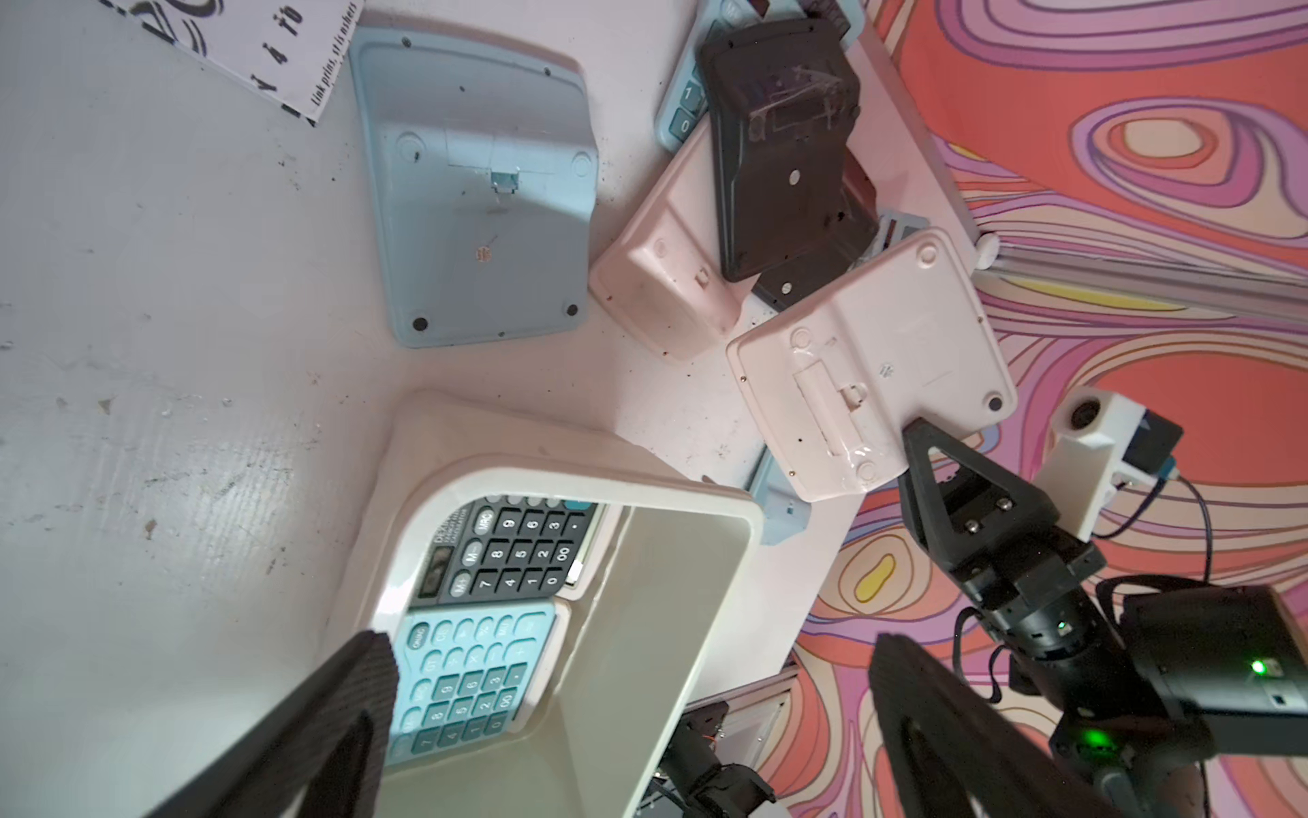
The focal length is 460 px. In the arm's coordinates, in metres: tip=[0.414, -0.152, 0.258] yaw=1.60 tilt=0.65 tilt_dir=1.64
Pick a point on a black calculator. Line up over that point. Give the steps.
Black calculator: pixel (506, 547)
Going straight down, the gripper lands at: (493, 450)
Offset right in the image ≈ 0.022 m
Offset up in the image ≈ -0.120 m
Image right, in the arm's axes = (cos(yaw), sin(yaw)) = (cos(1.60), sin(1.60)) = (-0.029, 1.000)
Image up, in the arm's axes = (-sin(yaw), cos(yaw)) = (-1.000, -0.029)
Move = offset right * image right + offset up * image up = 0.022 * (-0.029, 1.000) + (-0.120) * (-1.000, -0.029) = (0.119, 0.025) m
New position = tip + move = (0.414, -0.152) + (0.119, 0.025) = (0.533, -0.127) m
Distance to move = sqrt(0.119^2 + 0.025^2) = 0.122 m
Lined up before the move (within 0.02 m)? 0.122 >= 0.02, so no
